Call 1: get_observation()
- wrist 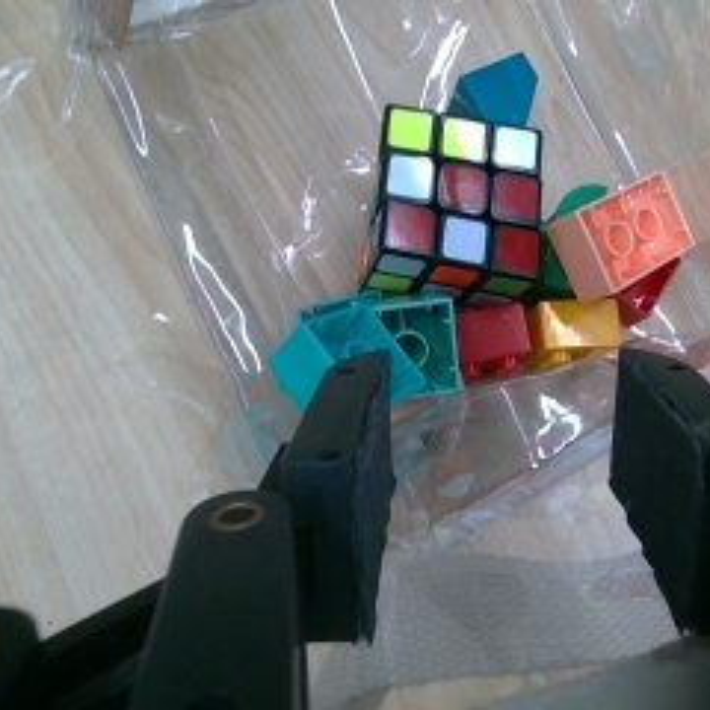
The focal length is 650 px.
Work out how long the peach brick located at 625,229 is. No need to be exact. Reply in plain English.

It measures roughly 51mm.

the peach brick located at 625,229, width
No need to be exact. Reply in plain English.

About 33mm.

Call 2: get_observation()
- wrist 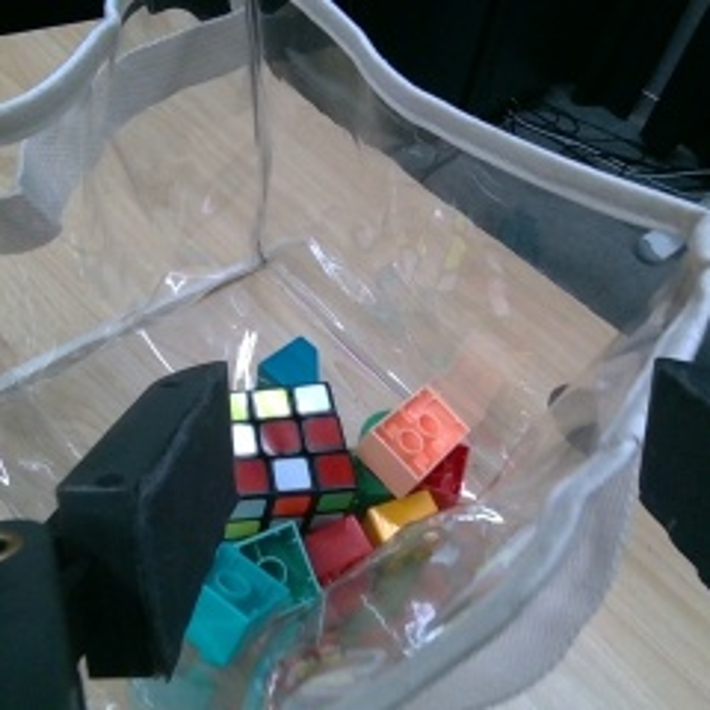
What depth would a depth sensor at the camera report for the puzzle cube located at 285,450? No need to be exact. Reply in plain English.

Around 273mm.

